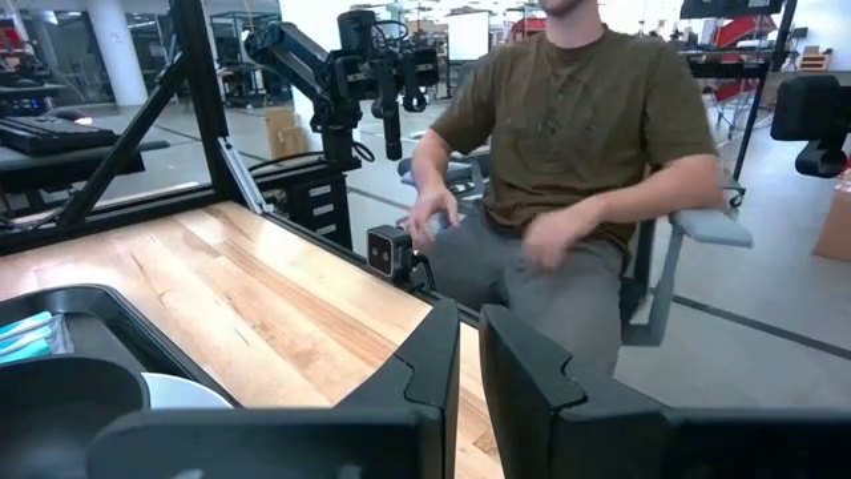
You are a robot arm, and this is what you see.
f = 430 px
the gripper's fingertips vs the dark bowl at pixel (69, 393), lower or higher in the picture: higher
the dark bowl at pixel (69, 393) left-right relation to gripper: left
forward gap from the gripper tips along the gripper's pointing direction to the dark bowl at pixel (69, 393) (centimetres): 9.7
